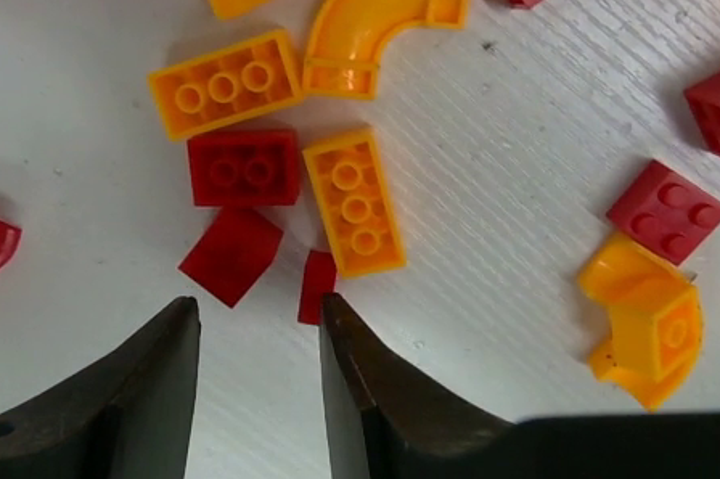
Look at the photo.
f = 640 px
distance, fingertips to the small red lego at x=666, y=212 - 9.1 centimetres.
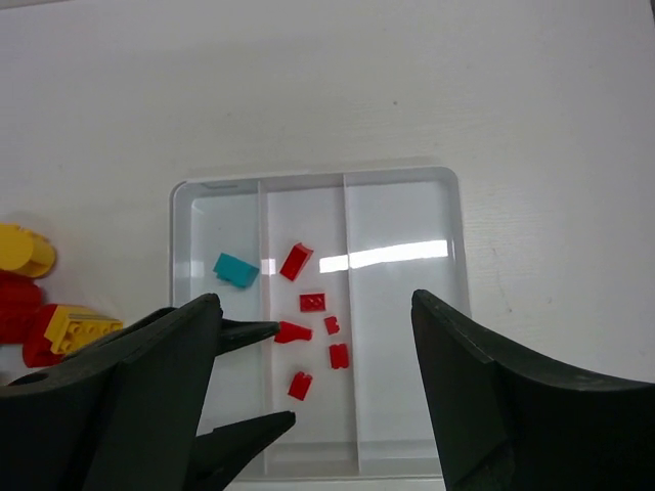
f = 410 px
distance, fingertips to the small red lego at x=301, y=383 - 24.0 centimetres.
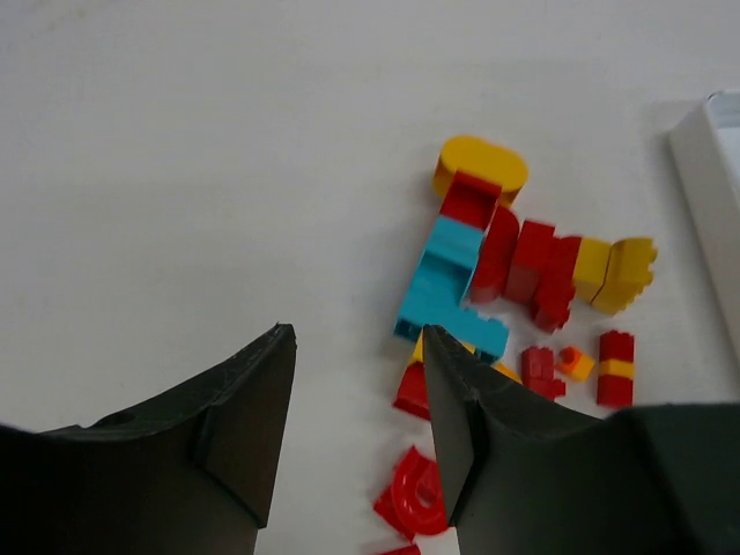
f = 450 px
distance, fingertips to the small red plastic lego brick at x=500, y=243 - 17.3 centimetres.
